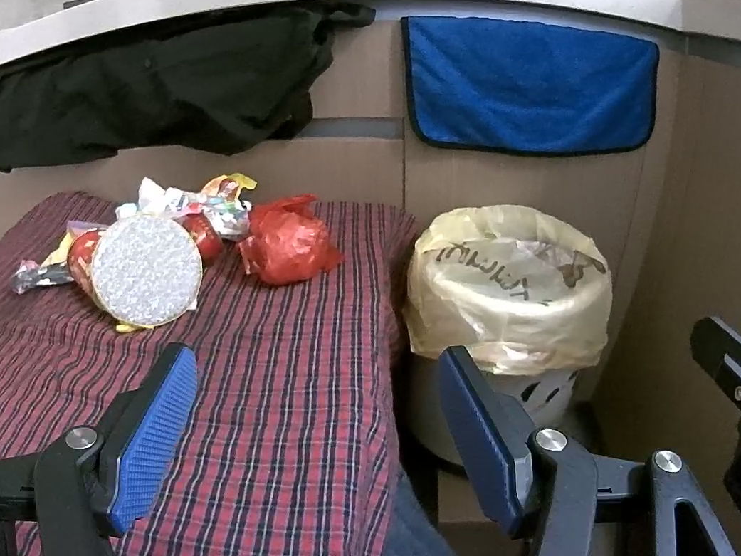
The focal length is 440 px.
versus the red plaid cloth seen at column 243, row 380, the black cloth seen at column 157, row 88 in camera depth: farther
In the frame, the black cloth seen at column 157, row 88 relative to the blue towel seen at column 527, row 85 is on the left.
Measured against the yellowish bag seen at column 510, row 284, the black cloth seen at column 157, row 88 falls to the left in the image.
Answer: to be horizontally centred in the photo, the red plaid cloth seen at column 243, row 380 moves right.
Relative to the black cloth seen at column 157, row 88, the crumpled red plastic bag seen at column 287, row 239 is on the right in the image.
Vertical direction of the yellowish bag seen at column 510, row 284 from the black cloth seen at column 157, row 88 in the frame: down
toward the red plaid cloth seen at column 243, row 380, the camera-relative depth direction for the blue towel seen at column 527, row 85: closer
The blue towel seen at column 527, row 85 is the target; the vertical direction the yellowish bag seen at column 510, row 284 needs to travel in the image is up.
